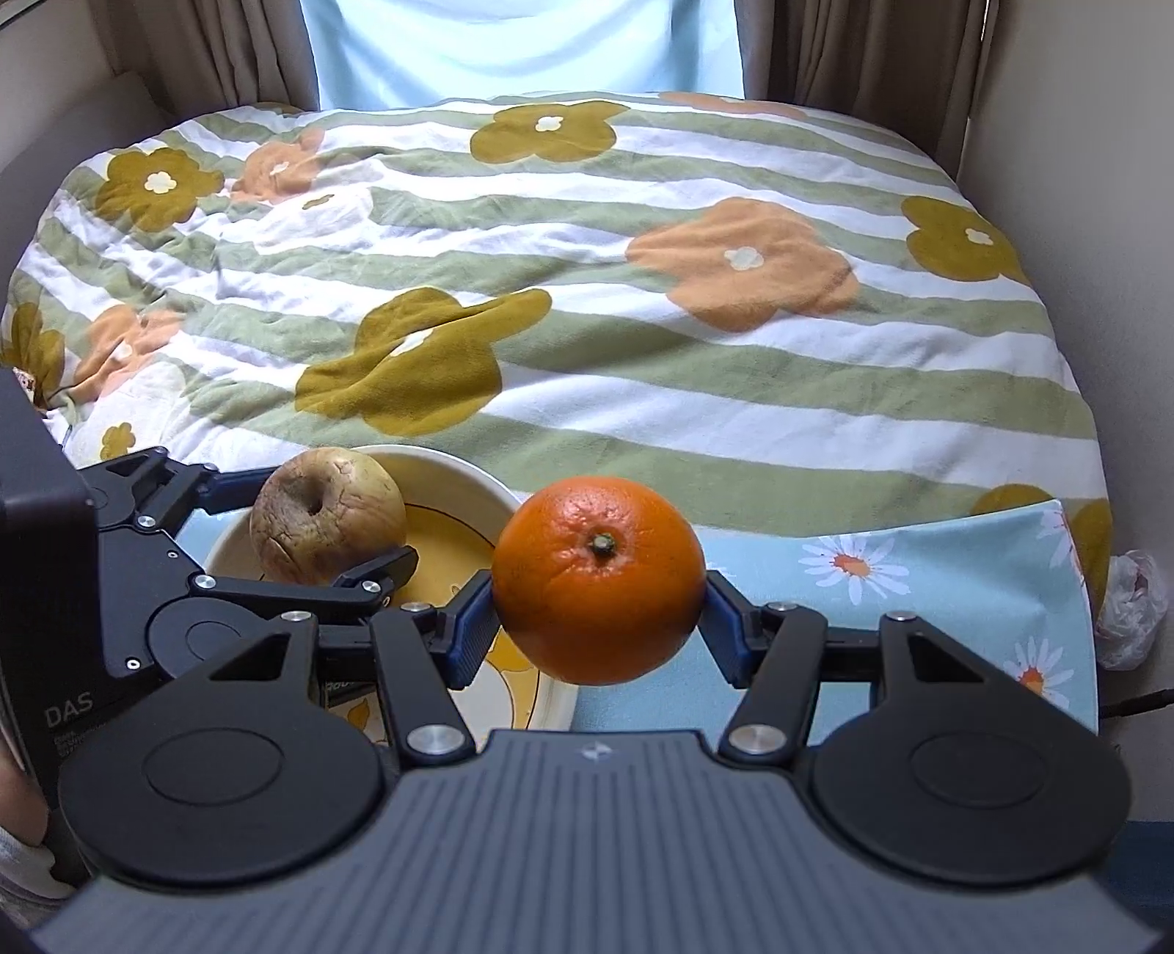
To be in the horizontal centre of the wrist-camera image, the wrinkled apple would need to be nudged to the right.
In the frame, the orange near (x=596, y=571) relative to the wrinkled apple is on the right.
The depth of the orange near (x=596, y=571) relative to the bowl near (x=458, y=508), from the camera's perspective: closer.
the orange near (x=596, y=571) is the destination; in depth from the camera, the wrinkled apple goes closer
